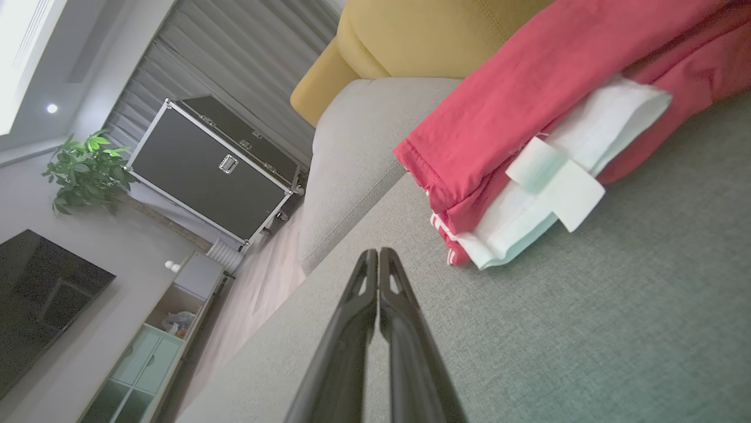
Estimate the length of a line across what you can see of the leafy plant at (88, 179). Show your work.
Real size: about 62.7 cm
Opposite edges: (82, 141), (94, 208)
Size in pixels = sqrt((94 - 82)^2 + (208 - 141)^2) = 68 px
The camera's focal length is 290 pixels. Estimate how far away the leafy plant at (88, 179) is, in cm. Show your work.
Distance from the camera = focal length * real size / size in pixels = 290 * 62.7 / 68 = 267.4 cm
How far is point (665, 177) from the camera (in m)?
0.14
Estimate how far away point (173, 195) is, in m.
2.48
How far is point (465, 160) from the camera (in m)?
0.20
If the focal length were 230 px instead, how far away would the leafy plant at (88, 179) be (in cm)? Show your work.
Distance from the camera = focal length * real size / size in pixels = 230 * 62.7 / 68 = 212.1 cm
